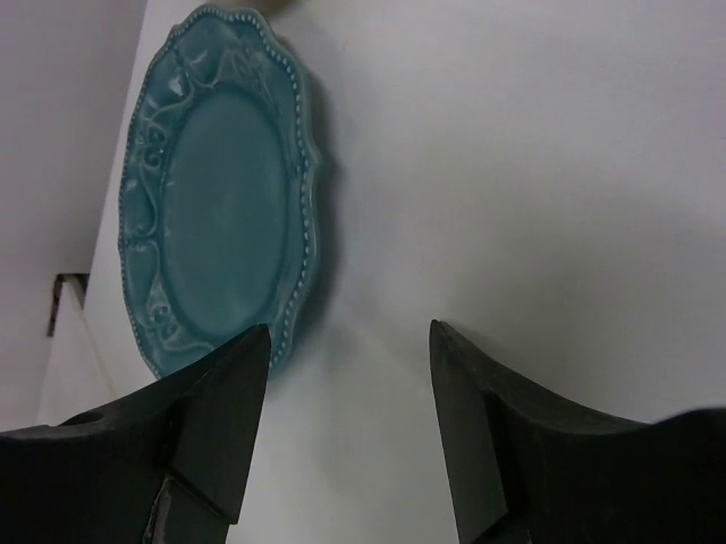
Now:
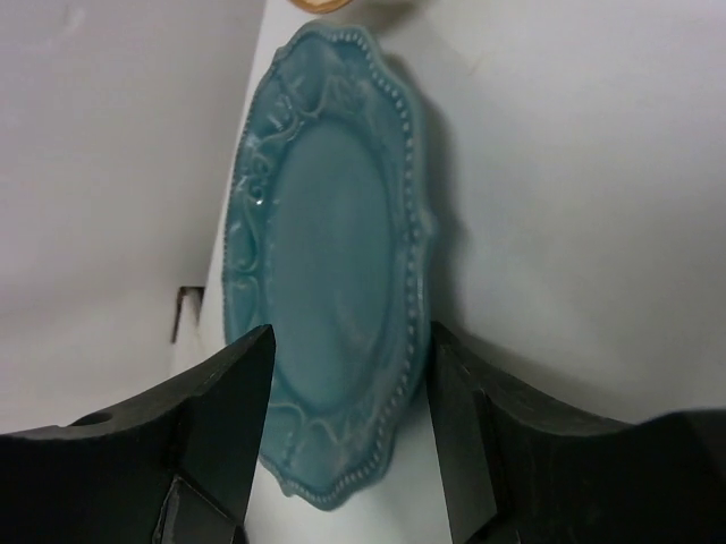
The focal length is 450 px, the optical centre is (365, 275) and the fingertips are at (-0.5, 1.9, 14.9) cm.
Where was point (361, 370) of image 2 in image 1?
[266, 289]
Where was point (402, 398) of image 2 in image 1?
[298, 301]
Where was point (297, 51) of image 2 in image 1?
[194, 28]
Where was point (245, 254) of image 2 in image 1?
[143, 219]
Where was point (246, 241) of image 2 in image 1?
[144, 207]
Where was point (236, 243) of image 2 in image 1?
[133, 207]
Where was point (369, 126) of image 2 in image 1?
[263, 89]
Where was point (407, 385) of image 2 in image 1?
[301, 290]
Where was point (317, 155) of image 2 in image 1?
[217, 124]
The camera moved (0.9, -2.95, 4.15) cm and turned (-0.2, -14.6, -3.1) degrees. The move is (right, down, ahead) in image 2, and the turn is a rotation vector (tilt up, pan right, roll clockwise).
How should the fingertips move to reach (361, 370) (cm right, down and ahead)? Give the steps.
Same point in image 1: (266, 289)
Lens distortion: small
Corrected for the turn = (266, 289) rotated by (0.2, 14.6, 3.1) degrees = (382, 285)
Parallax in y = 285 - 370 = -85 px
Pixels from centre = 285 - 275 = 10 px
Depth = (focal length * move down - pixels from centre * move ahead) / parallax = (450 * (-2.95) - 10 * 4.15) / (-85) = (-1327.5 - 41.5) / (-85) = -1369 / (-85) = 16.1 cm
Right of the camera = (x - centre x) * depth / focal length = (361 - 365) * 16.1 / 450 = -0.1 cm
Down from the camera = (y - centre y) * depth / focal length = (370 - 275) * 16.1 / 450 = 3.4 cm
From the fingertips = (right, down, depth) - fingertips = (-0.1, 3.4, 16.1) - (-0.5, 1.9, 14.9) = (0.4, 1.5, 1.2) cm
Is that point where the fingertips would close? no
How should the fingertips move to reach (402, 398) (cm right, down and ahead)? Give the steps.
Same point in image 1: (298, 301)
Lens distortion: small
Corrected for the turn = (298, 301) rotated by (0.2, 14.6, 3.1) degrees = (412, 299)
Parallax in y = 299 - 398 = -99 px
Pixels from centre = 299 - 275 = 24 px
Depth = (focal length * move down - pixels from centre * move ahead) / parallax = (450 * (-2.95) - 24 * 4.15) / (-99) = (-1327.5 - 99.6) / (-99) = -1427.1 / (-99) = 14.4 cm
Right of the camera = (x - centre x) * depth / focal length = (402 - 365) * 14.4 / 450 = 1.2 cm
Down from the camera = (y - centre y) * depth / focal length = (398 - 275) * 14.4 / 450 = 3.9 cm
From the fingertips = (right, down, depth) - fingertips = (1.2, 3.9, 14.4) - (-0.5, 1.9, 14.9) = (1.7, 2.0, -0.5) cm
Is that point where the fingertips would close? yes
